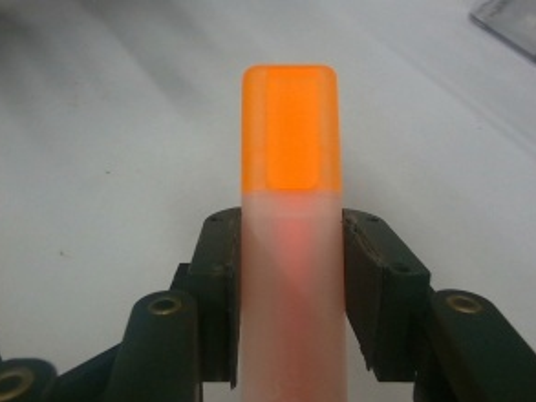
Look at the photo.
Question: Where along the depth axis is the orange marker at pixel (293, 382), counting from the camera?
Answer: Its depth is about 8.4 centimetres.

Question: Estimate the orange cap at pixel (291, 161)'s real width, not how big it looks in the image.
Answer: 2.3 centimetres or so.

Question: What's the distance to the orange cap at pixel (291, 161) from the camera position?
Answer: 9.2 centimetres, roughly.

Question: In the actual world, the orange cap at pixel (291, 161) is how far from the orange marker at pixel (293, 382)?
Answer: Estimated: 4.9 centimetres.

